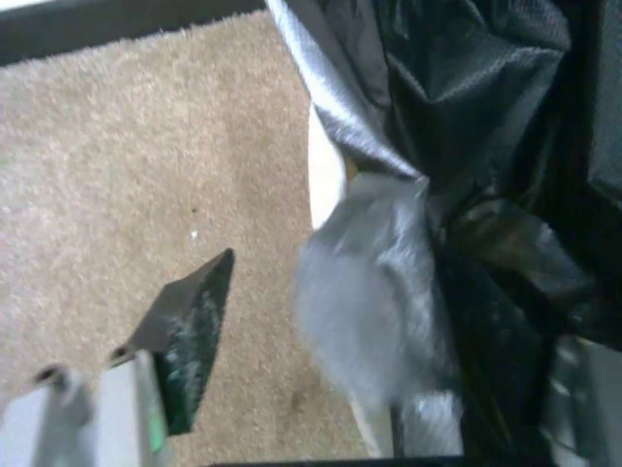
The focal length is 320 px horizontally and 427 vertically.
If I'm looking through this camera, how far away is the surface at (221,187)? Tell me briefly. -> Approximately 38.2 cm.
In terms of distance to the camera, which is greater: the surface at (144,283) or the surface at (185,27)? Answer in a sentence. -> It's the surface at (185,27).
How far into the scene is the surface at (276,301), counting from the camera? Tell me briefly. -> About 35.3 cm from the camera.
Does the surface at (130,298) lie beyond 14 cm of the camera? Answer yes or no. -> yes
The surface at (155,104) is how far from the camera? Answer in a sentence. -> It's roughly 39.9 cm from the lens.
